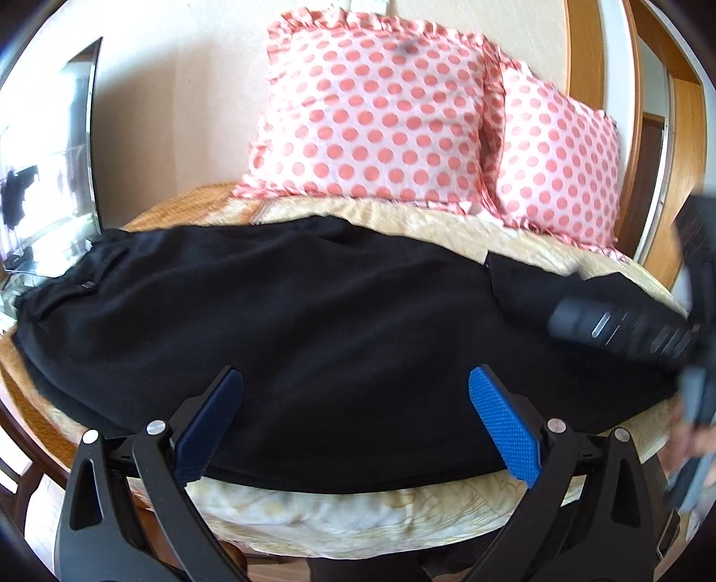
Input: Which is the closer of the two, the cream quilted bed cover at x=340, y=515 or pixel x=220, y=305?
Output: the cream quilted bed cover at x=340, y=515
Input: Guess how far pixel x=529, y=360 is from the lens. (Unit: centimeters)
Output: 16.1cm
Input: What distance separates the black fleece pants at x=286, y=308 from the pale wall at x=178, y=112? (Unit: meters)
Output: 0.690m
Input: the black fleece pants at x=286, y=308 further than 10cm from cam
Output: yes
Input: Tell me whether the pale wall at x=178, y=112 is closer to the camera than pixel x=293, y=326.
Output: no
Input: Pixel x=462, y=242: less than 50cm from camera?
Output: yes
